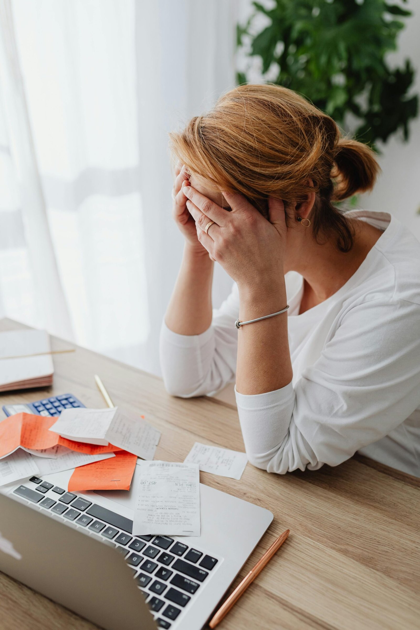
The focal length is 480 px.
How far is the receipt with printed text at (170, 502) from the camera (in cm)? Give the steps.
Edges: (167, 462), (167, 535)
Real size ≈ 11.2 cm
Size in the image = 535 - 462 = 73 px
Depth = focal length × real size / size in the image = 480 × 11.2 / 73 = 73.6 cm
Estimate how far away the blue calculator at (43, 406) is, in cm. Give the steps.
Edges: (6, 415), (80, 401)
Real size ≈ 15.3 cm
Size in the image = √((80 - 6)² + (415 - 401)²) = 75 px
Depth = focal length × real size / size in the image = 480 × 15.3 / 75 = 97.9 cm
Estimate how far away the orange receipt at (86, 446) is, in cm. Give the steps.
Edges: (58, 441), (121, 451)
Real size ≈ 11.2 cm
Size in the image = √((121 - 58)² + (451 - 441)²) = 64 px
Depth = focal length × real size / size in the image = 480 × 11.2 / 64 = 84.0 cm
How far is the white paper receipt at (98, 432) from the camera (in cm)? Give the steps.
Edges: (60, 414), (159, 440)
Real size ≈ 18.6 cm
Size in the image = √((159 - 60)² + (440 - 414)²) = 102 px
Depth = focal length × real size / size in the image = 480 × 18.6 / 102 = 87.5 cm
